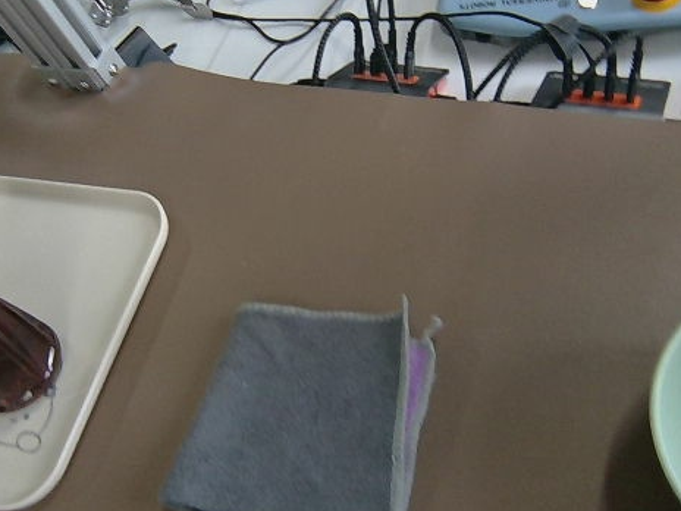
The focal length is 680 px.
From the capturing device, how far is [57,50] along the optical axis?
20.40 inches

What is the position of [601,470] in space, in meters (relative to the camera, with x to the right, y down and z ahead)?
(0.123, 0.102, 0.320)

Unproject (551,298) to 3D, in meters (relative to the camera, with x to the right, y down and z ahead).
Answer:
(0.113, 0.023, 0.367)

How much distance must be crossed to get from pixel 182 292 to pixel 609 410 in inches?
10.17

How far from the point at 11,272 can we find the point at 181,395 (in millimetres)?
177

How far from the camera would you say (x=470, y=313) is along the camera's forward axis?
0.375m

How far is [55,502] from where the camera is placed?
0.382m

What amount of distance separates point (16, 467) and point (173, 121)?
26.3 centimetres

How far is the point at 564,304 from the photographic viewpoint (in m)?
0.364

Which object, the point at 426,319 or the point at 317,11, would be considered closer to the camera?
the point at 426,319

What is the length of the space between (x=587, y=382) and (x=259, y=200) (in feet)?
0.763

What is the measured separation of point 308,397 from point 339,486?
5.1 cm

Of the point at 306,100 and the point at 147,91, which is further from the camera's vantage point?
the point at 147,91

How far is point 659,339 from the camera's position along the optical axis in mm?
342

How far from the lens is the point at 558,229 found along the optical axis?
0.386 m

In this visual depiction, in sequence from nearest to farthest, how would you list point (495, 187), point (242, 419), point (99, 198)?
point (242, 419)
point (495, 187)
point (99, 198)

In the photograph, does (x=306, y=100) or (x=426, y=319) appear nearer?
(x=426, y=319)

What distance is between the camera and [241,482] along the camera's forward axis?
1.141 feet

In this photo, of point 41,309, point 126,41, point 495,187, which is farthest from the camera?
point 126,41

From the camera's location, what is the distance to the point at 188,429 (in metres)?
0.384

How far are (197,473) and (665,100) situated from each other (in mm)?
413

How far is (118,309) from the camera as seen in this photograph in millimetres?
437

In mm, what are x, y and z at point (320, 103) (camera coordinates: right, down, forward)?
(-14, -106, 480)
